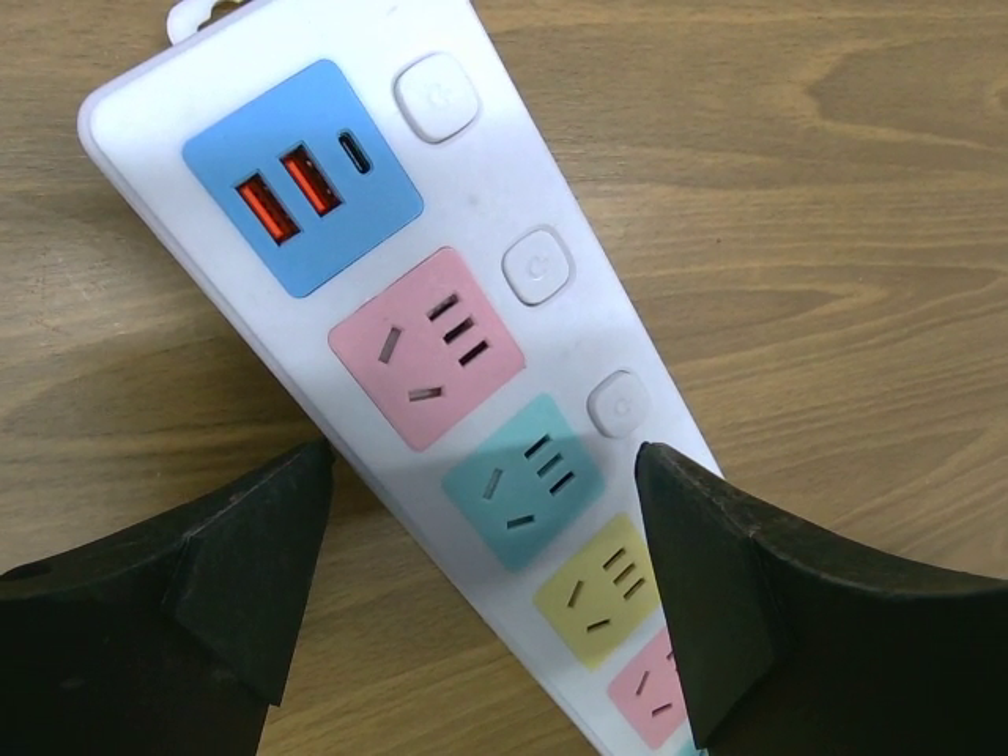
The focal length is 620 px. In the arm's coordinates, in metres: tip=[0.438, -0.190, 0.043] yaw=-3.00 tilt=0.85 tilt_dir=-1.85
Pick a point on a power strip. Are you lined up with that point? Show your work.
Power strip: at (340, 164)
Where the gripper would land if lowered vertically: (484, 453)
Gap right in the picture: about -0.032 m
Gap up in the picture: about 0.063 m
Picture right, in the arm's axes = (cos(yaw), sin(yaw)) = (cos(-3.00), sin(-3.00)) = (-0.990, -0.141)
Picture up, in the arm's axes = (-sin(yaw), cos(yaw)) = (0.141, -0.990)
Move = gap right * picture right + gap up * picture up = -0.032 * (-0.990, -0.141) + 0.063 * (0.141, -0.990) = (0.041, -0.058) m
Goal = tip + move = (0.438, -0.190) + (0.041, -0.058) = (0.479, -0.248) m
Length of the move = sqrt(0.041^2 + (-0.058)^2) = 0.071 m
Lined up (within 0.02 m)? 0.071 >= 0.02, so no
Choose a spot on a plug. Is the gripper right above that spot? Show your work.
Plug: at (600, 597)
Where the gripper would land if lowered vertically: (484, 453)
Gap right in the picture: about 0.032 m
Gap up in the picture: about -0.043 m
Picture right, in the arm's axes = (cos(yaw), sin(yaw)) = (cos(-3.00), sin(-3.00)) = (-0.990, -0.141)
Picture up, in the arm's axes = (-sin(yaw), cos(yaw)) = (0.141, -0.990)
Move = gap right * picture right + gap up * picture up = 0.032 * (-0.990, -0.141) + (-0.043) * (0.141, -0.990) = (-0.038, 0.038) m
Goal = tip + move = (0.438, -0.190) + (-0.038, 0.038) = (0.400, -0.152) m
Length of the move = sqrt((-0.038)^2 + 0.038^2) = 0.054 m
Lined up (within 0.02 m)? 0.054 >= 0.02, so no
